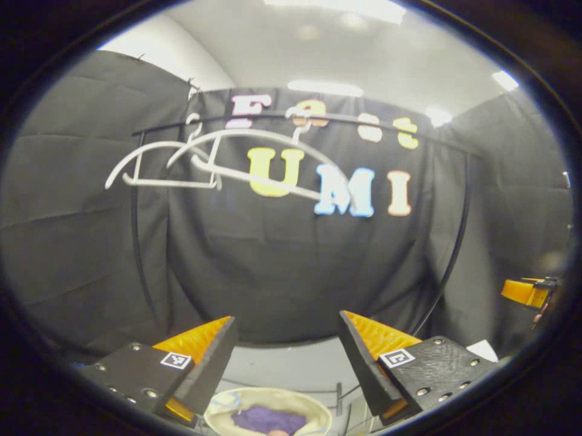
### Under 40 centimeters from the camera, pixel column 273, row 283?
No

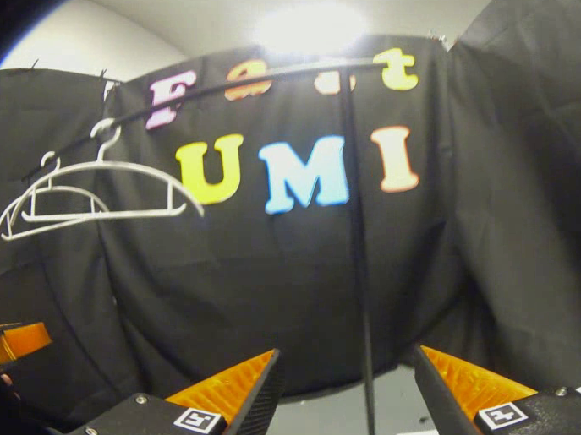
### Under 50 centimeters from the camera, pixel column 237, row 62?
No

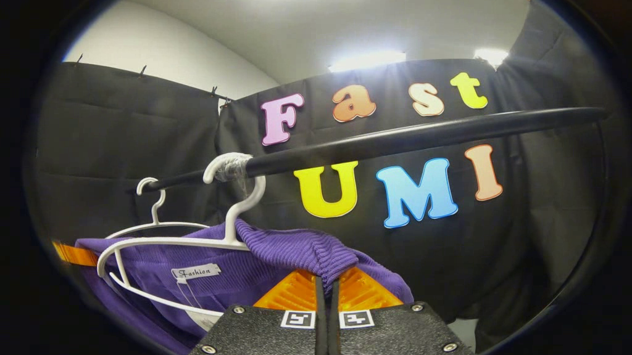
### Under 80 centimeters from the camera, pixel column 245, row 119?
No

